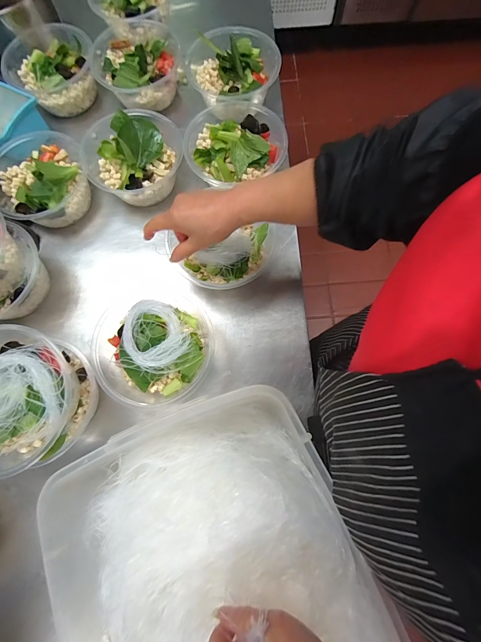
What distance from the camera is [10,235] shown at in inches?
18.10

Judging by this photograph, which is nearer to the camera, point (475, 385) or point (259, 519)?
point (475, 385)

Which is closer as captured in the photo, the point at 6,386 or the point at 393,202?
the point at 393,202

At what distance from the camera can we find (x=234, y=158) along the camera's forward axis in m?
0.496

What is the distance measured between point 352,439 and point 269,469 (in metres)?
0.125

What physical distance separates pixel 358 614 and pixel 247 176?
0.578m

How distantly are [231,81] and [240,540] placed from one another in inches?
27.69

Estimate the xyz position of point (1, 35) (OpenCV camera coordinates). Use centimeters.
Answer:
(-45.5, -54.5, 57.2)

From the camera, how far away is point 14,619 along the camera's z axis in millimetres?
408

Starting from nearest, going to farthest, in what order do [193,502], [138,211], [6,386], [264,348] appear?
[193,502] → [6,386] → [264,348] → [138,211]

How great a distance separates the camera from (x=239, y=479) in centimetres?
31.8

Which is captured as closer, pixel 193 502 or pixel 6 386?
pixel 193 502

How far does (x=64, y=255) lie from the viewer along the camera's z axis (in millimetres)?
533

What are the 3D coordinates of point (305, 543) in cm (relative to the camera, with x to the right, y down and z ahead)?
(6.6, 22.2, 30.1)

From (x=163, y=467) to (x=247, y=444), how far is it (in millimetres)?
103

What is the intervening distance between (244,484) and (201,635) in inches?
4.88

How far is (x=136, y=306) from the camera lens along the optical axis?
41.6 centimetres

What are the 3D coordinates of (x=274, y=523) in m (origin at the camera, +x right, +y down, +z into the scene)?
(0.033, 0.200, 0.296)

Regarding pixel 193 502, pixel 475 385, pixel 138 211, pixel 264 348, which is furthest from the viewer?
pixel 138 211

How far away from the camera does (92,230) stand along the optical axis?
0.552m

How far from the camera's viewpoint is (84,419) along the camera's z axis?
0.424 m

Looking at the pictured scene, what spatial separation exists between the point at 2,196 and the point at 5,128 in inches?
4.67

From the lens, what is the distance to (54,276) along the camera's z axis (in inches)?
20.68
